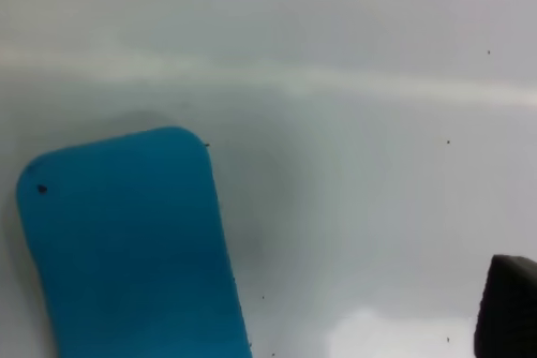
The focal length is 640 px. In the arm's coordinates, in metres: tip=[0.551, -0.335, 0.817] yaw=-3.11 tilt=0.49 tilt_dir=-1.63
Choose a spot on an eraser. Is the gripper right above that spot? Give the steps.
Eraser: pixel (139, 280)
Spot straight below the gripper: (199, 300)
Gap right in the picture: about -0.016 m
Gap up in the picture: about 0.006 m
Picture right, in the arm's axes = (cos(yaw), sin(yaw)) = (cos(-3.11), sin(-3.11)) = (-1.000, -0.032)
Picture up, in the arm's axes = (-sin(yaw), cos(yaw)) = (0.032, -1.000)
Move = gap right * picture right + gap up * picture up = -0.016 * (-1.000, -0.032) + 0.006 * (0.032, -1.000) = (0.016, -0.005) m
Target = tip + move = (0.551, -0.335) + (0.016, -0.005) = (0.567, -0.340) m
Length of the move = sqrt(0.016^2 + (-0.005)^2) = 0.017 m
Lined up (within 0.02 m)? 0.017 < 0.02, so yes
